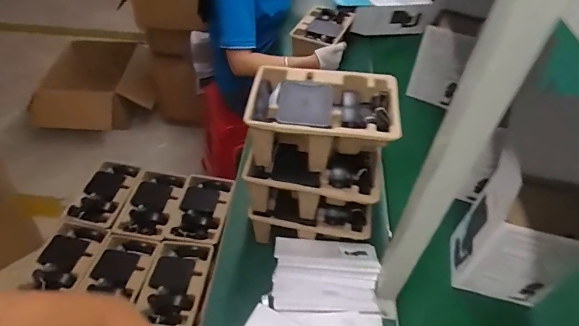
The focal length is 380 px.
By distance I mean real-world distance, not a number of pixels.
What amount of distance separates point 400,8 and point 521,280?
0.96 m

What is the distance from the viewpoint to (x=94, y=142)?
6.679ft

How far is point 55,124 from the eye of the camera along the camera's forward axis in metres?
1.96

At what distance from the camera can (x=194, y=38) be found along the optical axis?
167.7cm

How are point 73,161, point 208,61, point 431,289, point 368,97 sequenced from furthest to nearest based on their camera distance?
1. point 73,161
2. point 208,61
3. point 431,289
4. point 368,97

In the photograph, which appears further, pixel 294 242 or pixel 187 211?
pixel 187 211

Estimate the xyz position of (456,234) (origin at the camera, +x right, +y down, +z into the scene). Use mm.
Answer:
(334, 143, 760)

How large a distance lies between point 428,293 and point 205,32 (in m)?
1.31

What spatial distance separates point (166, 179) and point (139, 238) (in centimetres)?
20.7

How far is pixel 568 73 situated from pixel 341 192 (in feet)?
1.56

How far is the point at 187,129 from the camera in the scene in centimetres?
202.4

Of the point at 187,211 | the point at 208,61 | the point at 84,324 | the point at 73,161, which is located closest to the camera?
the point at 84,324

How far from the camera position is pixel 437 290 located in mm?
906

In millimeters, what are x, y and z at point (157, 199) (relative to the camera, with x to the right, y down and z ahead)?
(-382, 106, 1102)

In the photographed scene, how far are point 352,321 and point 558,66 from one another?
1.938ft

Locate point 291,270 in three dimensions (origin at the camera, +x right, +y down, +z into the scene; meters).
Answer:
(0.003, 0.195, 0.691)

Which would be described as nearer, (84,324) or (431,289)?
(84,324)

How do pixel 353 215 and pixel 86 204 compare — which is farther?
pixel 86 204

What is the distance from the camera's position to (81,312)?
34.1cm

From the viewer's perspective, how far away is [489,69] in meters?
0.34

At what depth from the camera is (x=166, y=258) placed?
3.272 feet

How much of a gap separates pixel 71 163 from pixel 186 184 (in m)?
1.22

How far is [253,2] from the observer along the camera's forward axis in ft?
3.58
